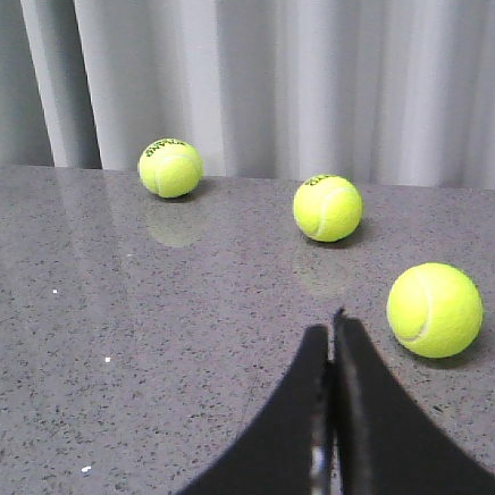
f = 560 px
### what depth is the tennis ball at (435, 302) at
approx. 375 mm

### Would the tennis ball at (435, 302) make it through a 100 mm-wide passage? Return a boolean.
true

